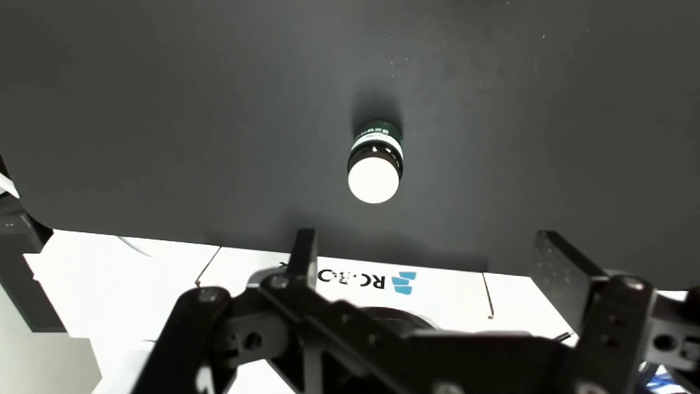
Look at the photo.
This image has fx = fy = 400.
[request] What's the distance to the spot at pixel (342, 117) from the camera position?
A) 51.7 cm
B) 103.0 cm
[reply] A
[request] At what distance from the camera does the spot at pixel (413, 204) appear?
A) 99.5 cm
B) 57.2 cm
[reply] B
[request] What's the distance to the spot at pixel (635, 47) from the camera position?
A) 28.8 cm
B) 44.5 cm
[reply] B
[request] Give me the range from the camera to the spot at pixel (445, 287).
A) 58.9 cm
B) 95.9 cm
C) 156.2 cm
D) 36.2 cm
[reply] A
[request] What's the camera depth reading for the spot at pixel (561, 144)?
A) 50.7 cm
B) 104.7 cm
[reply] A
[request] Is the spot at pixel (675, 355) less than 20 cm out from the lens?
A) Yes
B) No
[reply] A
[request] How far is the spot at pixel (357, 363) from me, looking through this camera?
A) 4.5 cm
B) 14.0 cm
C) 2.6 cm
D) 8.0 cm
[reply] D
